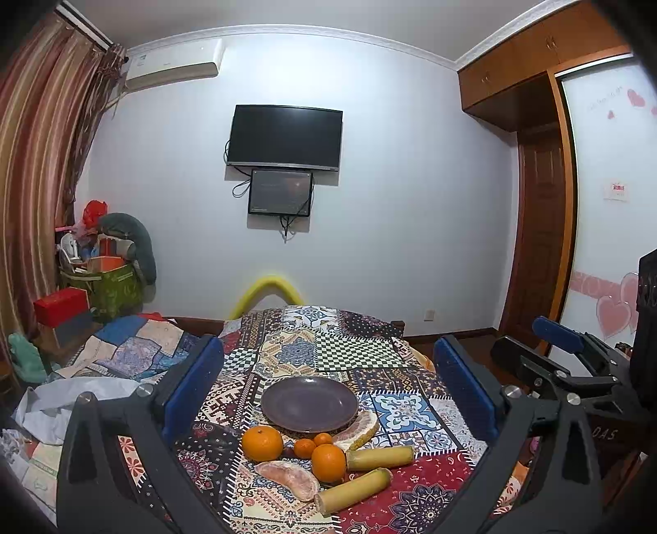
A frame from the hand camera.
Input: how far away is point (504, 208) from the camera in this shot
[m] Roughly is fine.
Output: About 1.88 m from the camera.
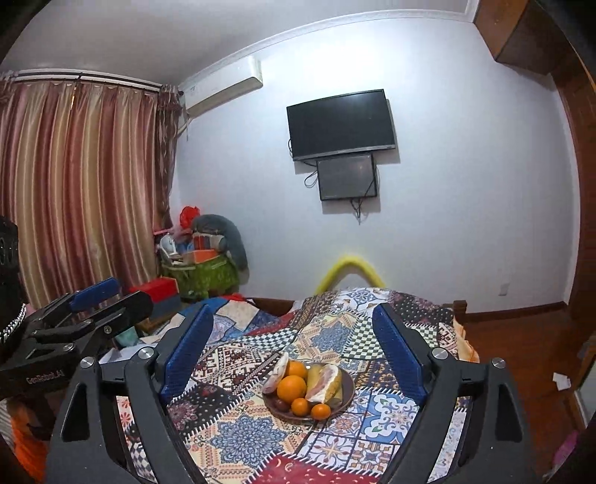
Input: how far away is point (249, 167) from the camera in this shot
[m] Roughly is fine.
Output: About 1.79 m from the camera.
